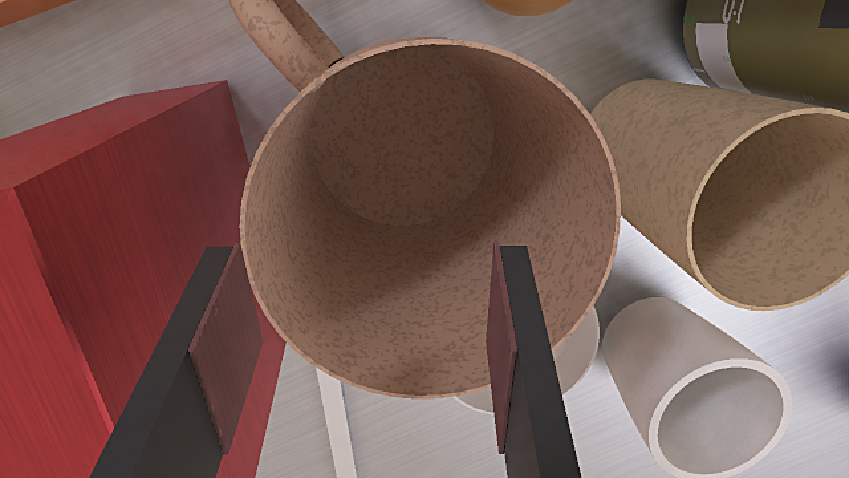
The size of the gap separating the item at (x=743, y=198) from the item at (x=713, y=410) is 1.7 inches.
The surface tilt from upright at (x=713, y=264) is 1 deg.
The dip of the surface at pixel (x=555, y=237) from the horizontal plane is 88 deg.
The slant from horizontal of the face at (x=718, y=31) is 90 deg.
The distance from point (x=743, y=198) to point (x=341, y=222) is 6.5 inches.
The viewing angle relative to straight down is 22 deg.
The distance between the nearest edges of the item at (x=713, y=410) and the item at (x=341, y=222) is 3.6 inches.
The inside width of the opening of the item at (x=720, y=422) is 2.1 inches.
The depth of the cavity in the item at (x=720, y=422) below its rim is 2.6 inches.
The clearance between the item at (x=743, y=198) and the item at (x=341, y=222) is 1.2 inches.
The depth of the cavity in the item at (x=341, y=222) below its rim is 4.8 inches.
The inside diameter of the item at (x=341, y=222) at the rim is 3.6 inches.
